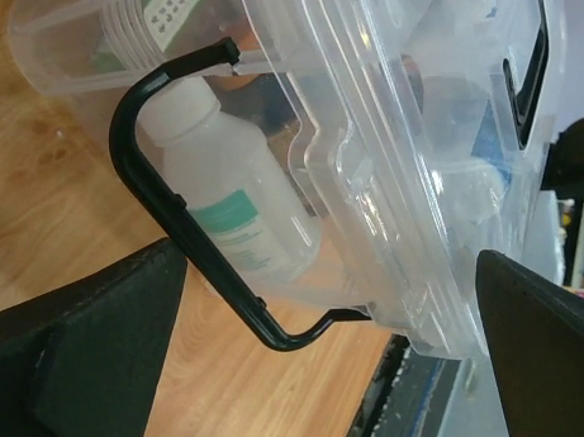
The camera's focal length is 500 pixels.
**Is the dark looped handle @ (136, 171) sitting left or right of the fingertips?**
left

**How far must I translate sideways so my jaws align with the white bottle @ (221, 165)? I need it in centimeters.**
3.9 cm left

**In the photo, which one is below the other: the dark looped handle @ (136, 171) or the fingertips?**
the fingertips

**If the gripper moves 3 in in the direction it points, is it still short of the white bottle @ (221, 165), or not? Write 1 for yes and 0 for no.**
0

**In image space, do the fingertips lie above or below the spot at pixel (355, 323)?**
above

